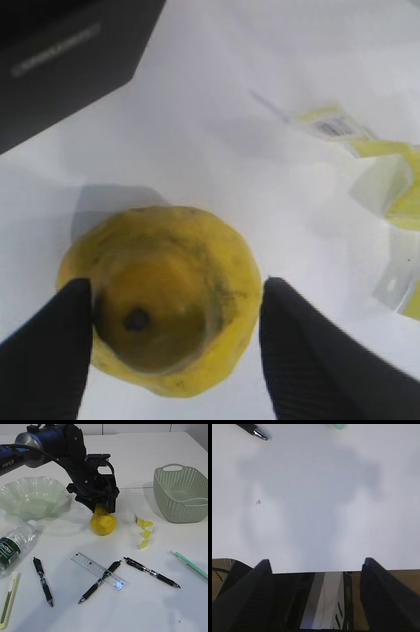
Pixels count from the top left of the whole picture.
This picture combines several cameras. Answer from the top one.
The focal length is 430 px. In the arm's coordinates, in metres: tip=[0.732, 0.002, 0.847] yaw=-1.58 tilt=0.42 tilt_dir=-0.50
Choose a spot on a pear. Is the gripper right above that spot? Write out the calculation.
Pear: pixel (168, 331)
Spot straight below the gripper: (177, 308)
Gap right in the picture ≈ -0.006 m
Gap up in the picture ≈ -0.001 m
Picture right, in the arm's axes = (cos(yaw), sin(yaw)) = (cos(-1.58), sin(-1.58)) = (-0.009, -1.000)
Picture up, in the arm's axes = (-sin(yaw), cos(yaw)) = (1.000, -0.009)
Move = gap right · picture right + gap up · picture up = -0.006 · (-0.009, -1.000) + (-0.001) · (1.000, -0.009) = (-0.001, 0.006) m
Target = tip + move = (0.732, 0.002) + (-0.001, 0.006) = (0.731, 0.008) m
Distance to move = √((-0.001)² + 0.006²) = 0.006 m
Lined up (within 0.02 m)? 0.006 < 0.02, so yes
